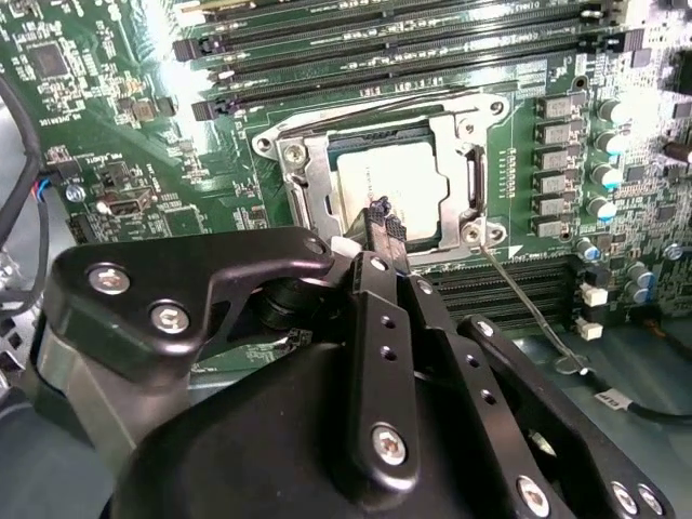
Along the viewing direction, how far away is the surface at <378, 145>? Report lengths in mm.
Roughly 171 mm

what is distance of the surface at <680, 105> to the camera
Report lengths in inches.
Roughly 6.5 in

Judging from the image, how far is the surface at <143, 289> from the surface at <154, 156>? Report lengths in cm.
Roughly 12.4 cm

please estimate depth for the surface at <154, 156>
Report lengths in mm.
Roughly 179 mm

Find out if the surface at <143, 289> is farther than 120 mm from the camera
No

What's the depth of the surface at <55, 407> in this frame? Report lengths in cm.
Roughly 7.8 cm

